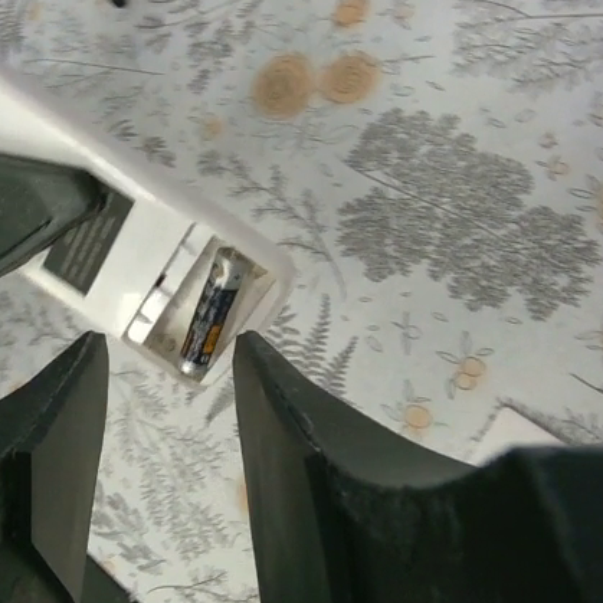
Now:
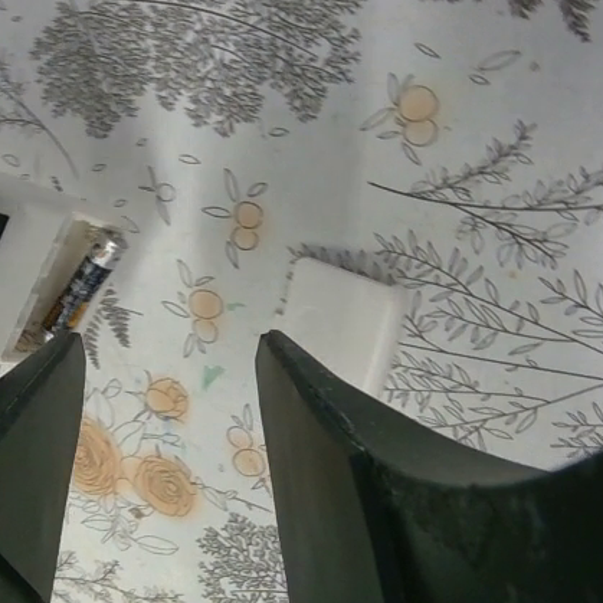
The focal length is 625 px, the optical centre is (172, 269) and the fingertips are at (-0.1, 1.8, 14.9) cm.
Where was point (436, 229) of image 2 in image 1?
out of view
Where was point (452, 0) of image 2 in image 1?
out of view
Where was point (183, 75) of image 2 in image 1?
[454, 262]
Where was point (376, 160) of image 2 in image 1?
[580, 361]
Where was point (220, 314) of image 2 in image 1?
[427, 427]
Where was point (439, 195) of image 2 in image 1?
out of view
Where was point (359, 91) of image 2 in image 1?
[581, 314]
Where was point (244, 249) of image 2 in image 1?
[462, 388]
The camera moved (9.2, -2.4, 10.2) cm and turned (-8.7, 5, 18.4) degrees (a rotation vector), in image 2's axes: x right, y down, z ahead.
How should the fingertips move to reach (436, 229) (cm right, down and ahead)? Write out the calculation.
Same point in image 1: out of view, so can't triangulate
Depth ≈ 17.6 cm
Right of the camera = (x - centre x) · depth / focal length = (436 - 172) · 17.6 / 625 = 7.4 cm
Down from the camera = (y - centre y) · depth / focal length = (229 - 269) · 17.6 / 625 = -1.1 cm
Offset = (right, down, depth) - fingertips = (7.4, -1.1, 17.6) - (-0.1, 1.8, 14.9) = (7.5, -2.9, 2.7) cm
Is that point where the fingertips would close? no
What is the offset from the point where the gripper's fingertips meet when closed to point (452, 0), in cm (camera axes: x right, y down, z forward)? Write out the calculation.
Same point in image 1: out of view, so can't triangulate
Depth ≈ 16.1 cm
Right of the camera = (x - centre x) · depth / focal length = (452 - 172) · 16.1 / 625 = 7.2 cm
Down from the camera = (y - centre y) · depth / focal length = (0 - 269) · 16.1 / 625 = -6.9 cm
Offset = (right, down, depth) - fingertips = (7.2, -6.9, 16.1) - (-0.1, 1.8, 14.9) = (7.3, -8.7, 1.2) cm
Is that point where the fingertips would close? no
